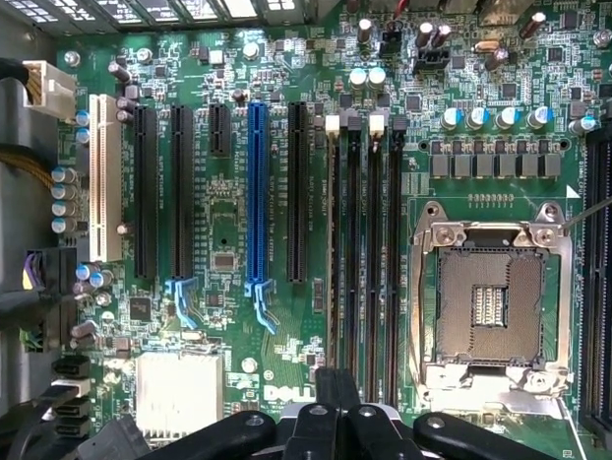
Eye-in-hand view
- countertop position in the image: Not visible.
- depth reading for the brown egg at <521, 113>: Brown egg not visible.
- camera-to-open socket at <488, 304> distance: 192 mm.
